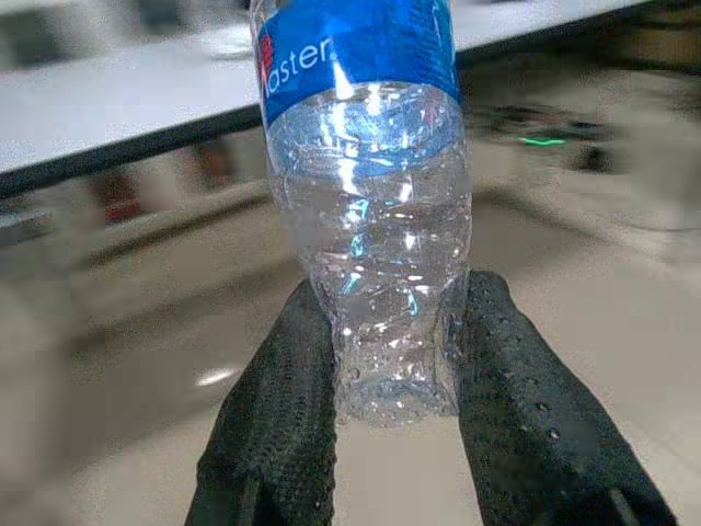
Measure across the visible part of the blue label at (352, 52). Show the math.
Physical size ≈ 4.0 cm
Endpoints: (259, 65), (451, 40)
Apparent size = √((451 − 259)² + (65 − 40)²) = 194 px
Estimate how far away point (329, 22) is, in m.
0.08
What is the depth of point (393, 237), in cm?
8.6
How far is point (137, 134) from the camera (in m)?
0.44
